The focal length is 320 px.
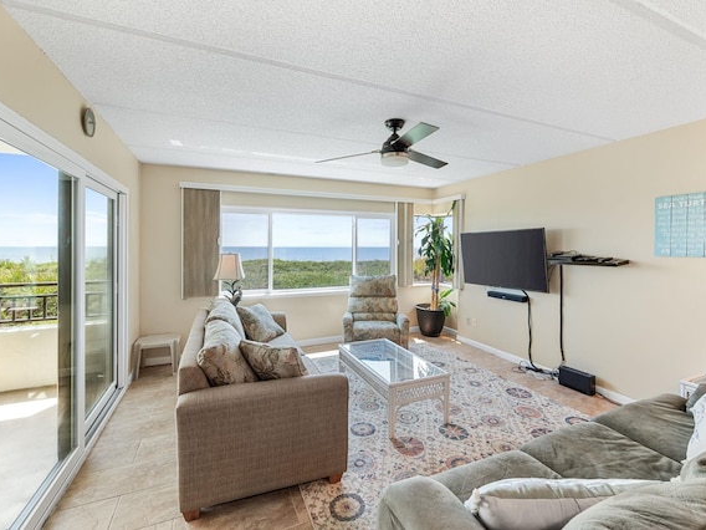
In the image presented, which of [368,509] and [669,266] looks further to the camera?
[669,266]

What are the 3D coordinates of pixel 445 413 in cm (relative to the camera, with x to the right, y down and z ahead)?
(77, 123, 267)

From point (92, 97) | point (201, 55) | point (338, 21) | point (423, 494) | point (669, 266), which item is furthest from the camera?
point (669, 266)

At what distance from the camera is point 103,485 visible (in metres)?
1.96

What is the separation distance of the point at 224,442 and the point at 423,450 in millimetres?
1402

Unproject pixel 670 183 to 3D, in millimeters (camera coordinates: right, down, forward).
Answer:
(2659, -681, 2713)

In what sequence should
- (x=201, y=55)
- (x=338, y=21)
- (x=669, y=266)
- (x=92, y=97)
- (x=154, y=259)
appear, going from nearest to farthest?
(x=338, y=21) → (x=201, y=55) → (x=92, y=97) → (x=669, y=266) → (x=154, y=259)

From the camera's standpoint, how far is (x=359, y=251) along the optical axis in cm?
528

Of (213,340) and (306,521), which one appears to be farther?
(213,340)

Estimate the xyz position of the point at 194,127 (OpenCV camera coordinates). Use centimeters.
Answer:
(-136, -118, 278)

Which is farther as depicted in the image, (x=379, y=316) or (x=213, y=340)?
(x=379, y=316)

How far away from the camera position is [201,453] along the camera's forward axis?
1.67 m

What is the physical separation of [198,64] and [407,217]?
13.1 feet

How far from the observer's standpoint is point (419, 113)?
2484mm

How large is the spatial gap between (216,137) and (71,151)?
124cm

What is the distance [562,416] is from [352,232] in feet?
11.6

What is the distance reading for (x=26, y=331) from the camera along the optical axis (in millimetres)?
1684

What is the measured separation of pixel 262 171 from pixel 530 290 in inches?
144

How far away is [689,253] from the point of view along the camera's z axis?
2.58m

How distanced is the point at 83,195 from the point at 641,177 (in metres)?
4.49

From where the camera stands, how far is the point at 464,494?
4.13 feet

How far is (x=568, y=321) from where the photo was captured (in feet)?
11.5

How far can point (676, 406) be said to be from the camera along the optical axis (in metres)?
1.96
